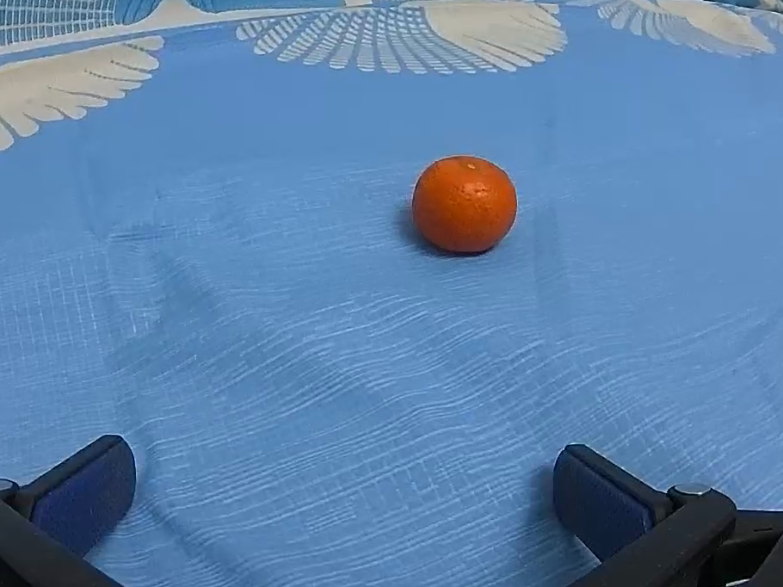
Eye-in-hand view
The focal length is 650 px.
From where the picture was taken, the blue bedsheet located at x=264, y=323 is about 18.6 cm away.
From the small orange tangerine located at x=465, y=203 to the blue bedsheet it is 7.7 cm.
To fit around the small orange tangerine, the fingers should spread 3.7 cm.
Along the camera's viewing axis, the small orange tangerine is 20.9 cm out.
